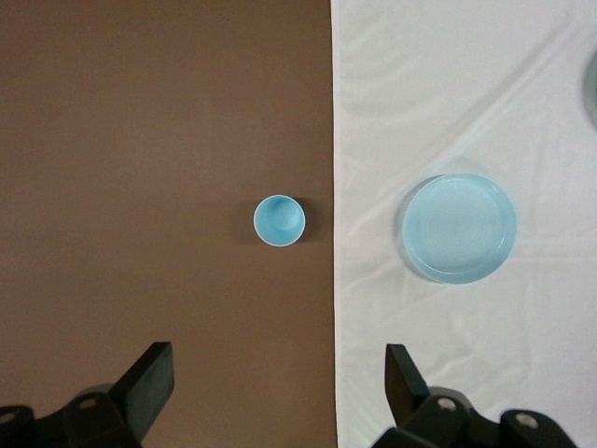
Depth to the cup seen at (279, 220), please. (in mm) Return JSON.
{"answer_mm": 610}
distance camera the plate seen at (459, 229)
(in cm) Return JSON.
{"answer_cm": 59.9}
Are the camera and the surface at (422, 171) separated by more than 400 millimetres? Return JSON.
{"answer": true}
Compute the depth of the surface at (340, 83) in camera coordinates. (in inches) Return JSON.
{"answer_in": 22.9}
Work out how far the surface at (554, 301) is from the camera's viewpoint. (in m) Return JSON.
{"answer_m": 0.609}
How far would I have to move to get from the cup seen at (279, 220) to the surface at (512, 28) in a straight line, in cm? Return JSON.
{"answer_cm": 47.5}
